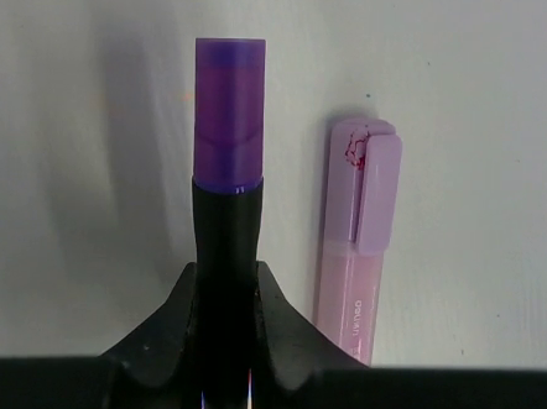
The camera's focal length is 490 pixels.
So how far away from us is point column 314, row 50 in this picture? Answer: 157mm
So how far away from us is point column 48, row 225 in this picture? Answer: 124mm
So how far away from us is point column 86, row 314 in this picture? Answer: 135mm
So how far away from us is point column 102, row 265 in this picture? Answer: 135mm
So how far away from us is point column 381, row 51 in this picture? Answer: 171mm
So how far away from us is point column 496, row 119 in this picture? Answer: 212mm
